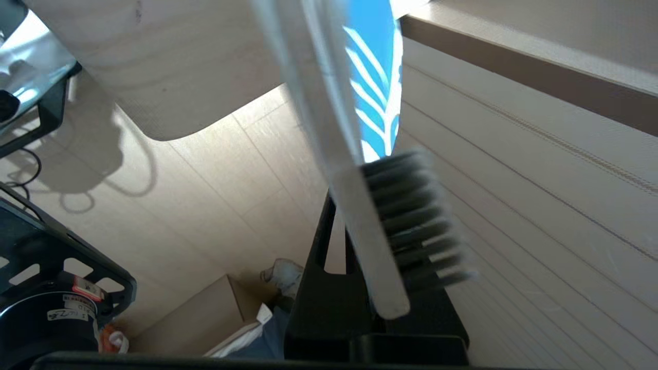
Q1. camera to point column 44, row 254 distance pls
(A) 23 centimeters
(B) 35 centimeters
A1. (B) 35 centimeters

Q2. distance from camera to point column 580, row 32?
(A) 16 centimeters
(B) 72 centimeters
(C) 33 centimeters
A2. (A) 16 centimeters

Q3. How far is point column 621, row 61 from where the picture was taken?
(A) 14 centimeters
(B) 6 centimeters
A3. (A) 14 centimeters

